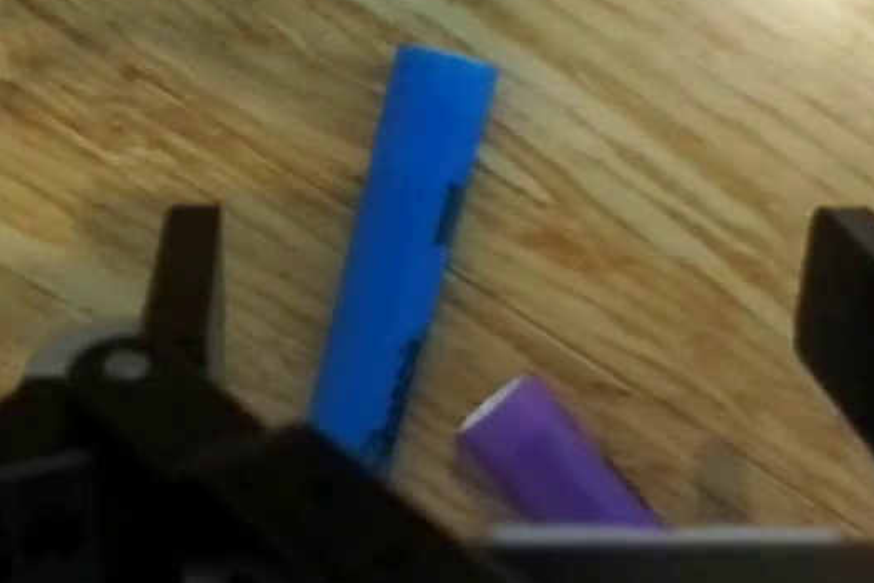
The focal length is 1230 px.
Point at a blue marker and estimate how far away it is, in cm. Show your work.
Location: (438, 94)
Endpoints: (350, 247), (443, 270)
Span in pixels = √((443 − 350)² + (270 − 247)²) = 96 px
True span ≈ 1.6 cm
Depth = focal length × true span ÷ span in pixels = 1230 × 1.6 ÷ 96 = 20.5 cm
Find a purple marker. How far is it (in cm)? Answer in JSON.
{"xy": [527, 445], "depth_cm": 20.8}
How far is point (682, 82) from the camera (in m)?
0.22
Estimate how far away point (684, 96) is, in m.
0.22
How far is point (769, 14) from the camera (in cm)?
21.2
